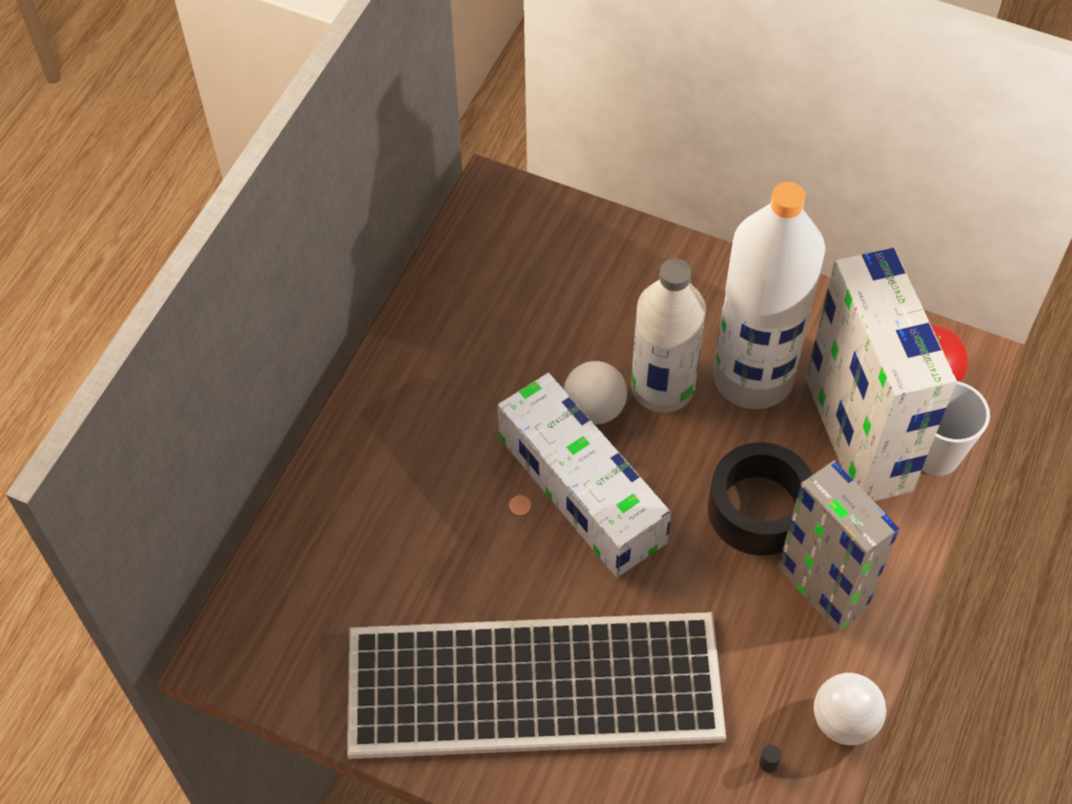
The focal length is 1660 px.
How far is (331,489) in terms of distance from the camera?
1.726 metres

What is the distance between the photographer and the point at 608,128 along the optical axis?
2.087m

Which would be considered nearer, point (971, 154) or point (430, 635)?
point (430, 635)

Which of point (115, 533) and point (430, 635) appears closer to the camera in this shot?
point (115, 533)

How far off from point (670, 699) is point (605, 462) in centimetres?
24.3

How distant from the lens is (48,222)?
3.008 metres

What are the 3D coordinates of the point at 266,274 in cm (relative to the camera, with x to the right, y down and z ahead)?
(-25.5, -12.1, 157.4)

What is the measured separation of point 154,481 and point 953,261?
1.022 metres

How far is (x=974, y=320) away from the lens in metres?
2.088

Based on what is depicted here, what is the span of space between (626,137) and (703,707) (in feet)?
2.636

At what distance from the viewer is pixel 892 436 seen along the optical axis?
1596 millimetres

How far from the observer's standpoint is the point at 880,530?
4.905 feet

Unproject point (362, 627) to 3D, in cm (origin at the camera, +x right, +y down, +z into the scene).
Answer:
(-17.1, 22.2, 163.1)

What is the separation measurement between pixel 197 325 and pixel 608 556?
0.471 metres

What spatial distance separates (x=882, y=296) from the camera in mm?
1582

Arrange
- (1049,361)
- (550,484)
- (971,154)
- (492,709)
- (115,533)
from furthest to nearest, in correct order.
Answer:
(1049,361) → (971,154) → (550,484) → (492,709) → (115,533)

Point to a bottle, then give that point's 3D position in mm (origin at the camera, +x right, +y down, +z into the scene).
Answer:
[667, 339], at (131, -62, 1650)

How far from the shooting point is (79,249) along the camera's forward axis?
2.977 meters
